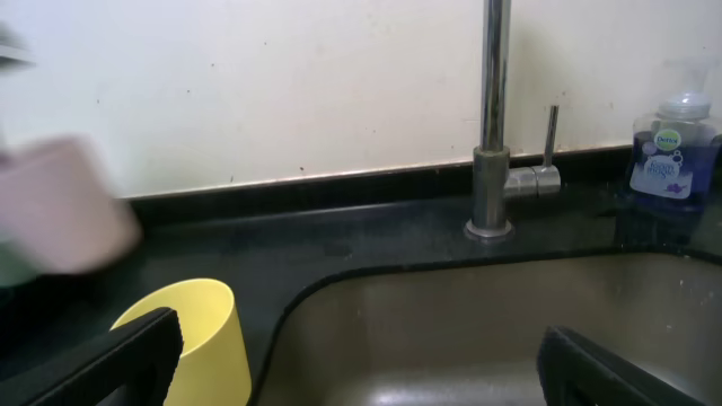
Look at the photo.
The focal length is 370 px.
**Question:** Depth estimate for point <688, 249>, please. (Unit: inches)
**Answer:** approx. 13.7 inches

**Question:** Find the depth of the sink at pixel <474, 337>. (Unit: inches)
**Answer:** approx. 15.7 inches

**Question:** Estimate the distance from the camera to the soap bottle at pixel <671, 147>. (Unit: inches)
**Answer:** approx. 15.3 inches

